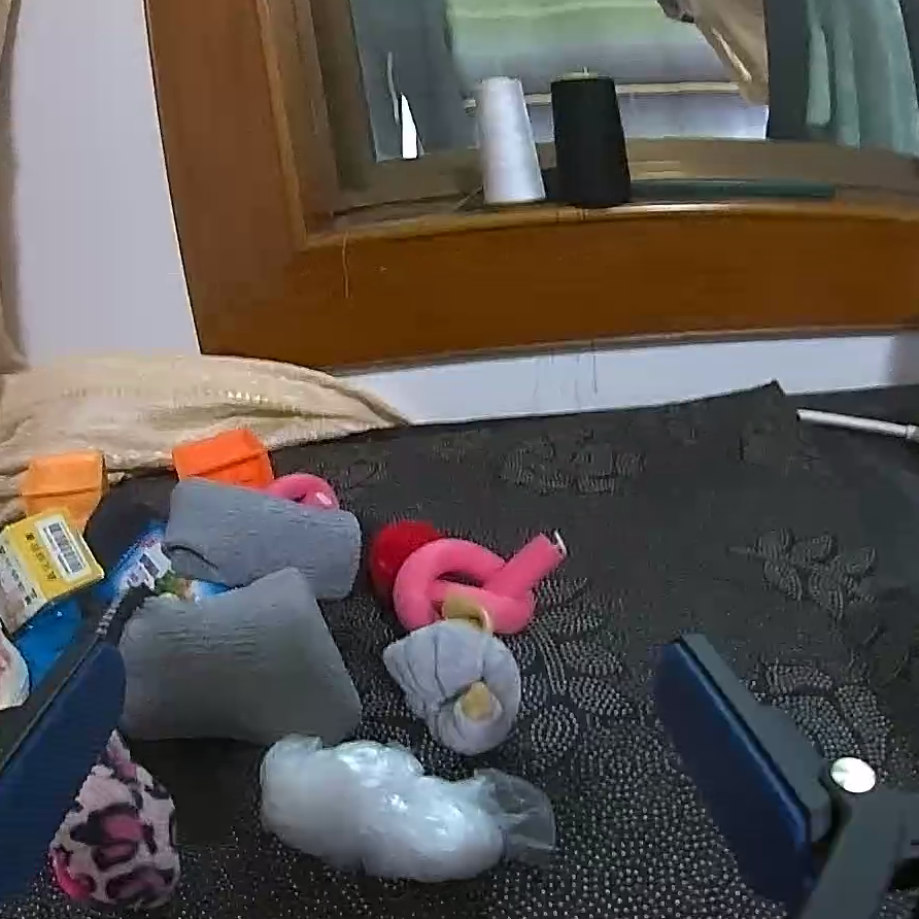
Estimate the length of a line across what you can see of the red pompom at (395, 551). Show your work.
Actual span ≈ 3.7 cm
Endpoints: (370, 584), (420, 521)
Span in the image = √((420 − 370)² + (584 − 521)²) = 80 px
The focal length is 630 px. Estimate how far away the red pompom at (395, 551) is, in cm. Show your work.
Depth = focal length × actual span ÷ span in the image = 630 × 3.7 ÷ 80 = 29.1 cm
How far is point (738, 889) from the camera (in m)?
0.132
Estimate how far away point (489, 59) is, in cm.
125.3
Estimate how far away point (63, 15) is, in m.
0.429
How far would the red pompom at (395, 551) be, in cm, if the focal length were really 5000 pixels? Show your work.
Depth = focal length × actual span ÷ span in the image = 5000 × 3.7 ÷ 80 = 231.2 cm
